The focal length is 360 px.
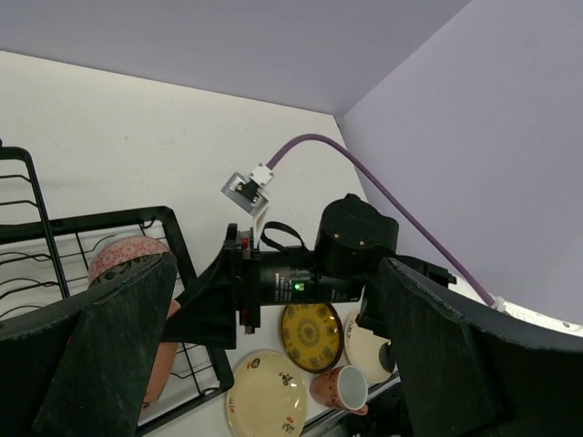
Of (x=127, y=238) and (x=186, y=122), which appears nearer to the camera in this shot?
(x=127, y=238)

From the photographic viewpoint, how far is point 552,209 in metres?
0.708

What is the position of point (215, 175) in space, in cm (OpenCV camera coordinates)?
(-15.0, -9.2, 71.7)

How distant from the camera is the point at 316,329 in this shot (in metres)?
0.701

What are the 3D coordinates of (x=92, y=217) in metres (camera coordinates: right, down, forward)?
(-0.273, -0.005, 0.488)

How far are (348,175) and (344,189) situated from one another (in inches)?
2.31

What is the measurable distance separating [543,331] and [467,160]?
851mm

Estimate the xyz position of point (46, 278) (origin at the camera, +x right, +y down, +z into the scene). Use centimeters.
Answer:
(-32.5, 7.6, 47.1)

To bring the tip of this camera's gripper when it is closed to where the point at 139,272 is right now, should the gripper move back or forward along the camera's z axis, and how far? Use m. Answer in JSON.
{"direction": "back", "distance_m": 0.030}

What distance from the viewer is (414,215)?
0.933 metres

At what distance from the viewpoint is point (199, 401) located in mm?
496

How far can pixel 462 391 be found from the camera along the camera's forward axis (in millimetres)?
77

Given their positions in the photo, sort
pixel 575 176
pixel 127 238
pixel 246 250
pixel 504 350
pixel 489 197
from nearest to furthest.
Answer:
pixel 504 350
pixel 246 250
pixel 127 238
pixel 575 176
pixel 489 197

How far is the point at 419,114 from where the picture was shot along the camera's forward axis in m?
0.911

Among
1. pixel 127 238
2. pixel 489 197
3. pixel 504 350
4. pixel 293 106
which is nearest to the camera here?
pixel 504 350

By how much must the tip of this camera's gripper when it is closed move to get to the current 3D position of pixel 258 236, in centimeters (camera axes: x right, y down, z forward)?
(-2.6, -0.3, 20.3)

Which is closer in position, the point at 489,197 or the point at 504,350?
the point at 504,350

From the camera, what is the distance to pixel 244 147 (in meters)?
0.796

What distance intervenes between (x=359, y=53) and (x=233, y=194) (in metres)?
0.656

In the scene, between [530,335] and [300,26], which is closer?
[530,335]

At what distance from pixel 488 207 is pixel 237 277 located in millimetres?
687

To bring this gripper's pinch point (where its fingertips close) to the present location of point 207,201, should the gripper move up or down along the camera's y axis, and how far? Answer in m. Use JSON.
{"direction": "up", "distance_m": 0.054}

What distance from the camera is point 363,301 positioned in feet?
1.185

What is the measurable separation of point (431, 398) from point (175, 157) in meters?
0.659

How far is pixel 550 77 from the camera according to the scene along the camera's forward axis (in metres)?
0.699

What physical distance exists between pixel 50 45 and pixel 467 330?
74.2cm

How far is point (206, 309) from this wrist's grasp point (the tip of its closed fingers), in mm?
216
